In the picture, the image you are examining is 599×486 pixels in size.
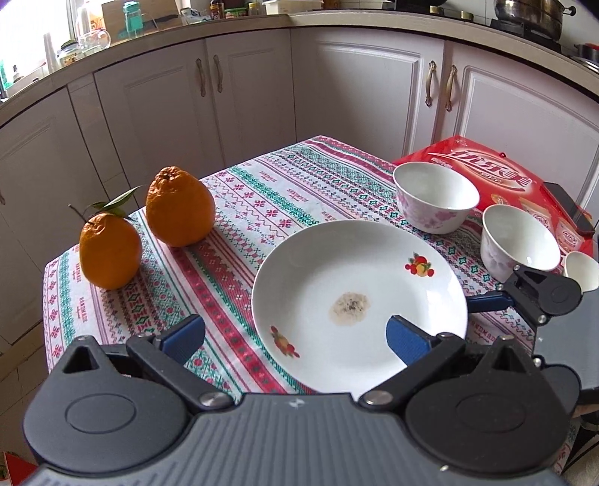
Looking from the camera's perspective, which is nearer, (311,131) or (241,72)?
(241,72)

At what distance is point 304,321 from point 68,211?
0.89 meters

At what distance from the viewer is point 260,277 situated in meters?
0.23

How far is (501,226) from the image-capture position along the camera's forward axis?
270 millimetres

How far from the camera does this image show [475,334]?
0.21 m

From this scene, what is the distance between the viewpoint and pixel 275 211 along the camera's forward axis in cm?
35.5

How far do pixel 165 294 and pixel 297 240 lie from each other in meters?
0.15

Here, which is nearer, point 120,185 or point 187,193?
point 187,193

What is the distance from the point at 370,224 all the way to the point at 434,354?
0.21 metres

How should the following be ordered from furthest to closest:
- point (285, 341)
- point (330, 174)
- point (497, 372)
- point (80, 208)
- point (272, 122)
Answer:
point (272, 122), point (80, 208), point (330, 174), point (285, 341), point (497, 372)

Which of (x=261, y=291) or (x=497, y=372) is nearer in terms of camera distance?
(x=497, y=372)

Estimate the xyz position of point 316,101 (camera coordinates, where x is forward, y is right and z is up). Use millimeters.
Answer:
(1011, 81, 605)

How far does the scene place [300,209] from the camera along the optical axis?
35.4 cm

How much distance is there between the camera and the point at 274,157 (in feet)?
1.51

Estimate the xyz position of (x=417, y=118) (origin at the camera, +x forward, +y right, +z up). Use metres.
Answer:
(0.733, 0.371, 0.409)

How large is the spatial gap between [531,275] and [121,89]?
99.3 centimetres

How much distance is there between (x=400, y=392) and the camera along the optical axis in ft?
0.20

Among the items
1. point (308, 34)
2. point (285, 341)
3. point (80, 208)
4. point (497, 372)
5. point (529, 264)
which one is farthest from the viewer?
point (308, 34)

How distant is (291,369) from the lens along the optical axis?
0.18 m

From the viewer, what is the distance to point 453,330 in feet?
0.64

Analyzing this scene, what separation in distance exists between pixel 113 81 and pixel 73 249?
602 mm

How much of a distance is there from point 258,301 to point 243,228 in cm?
13.5

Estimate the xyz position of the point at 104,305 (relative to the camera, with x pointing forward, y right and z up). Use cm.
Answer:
(25.2, -21.2, -6.0)
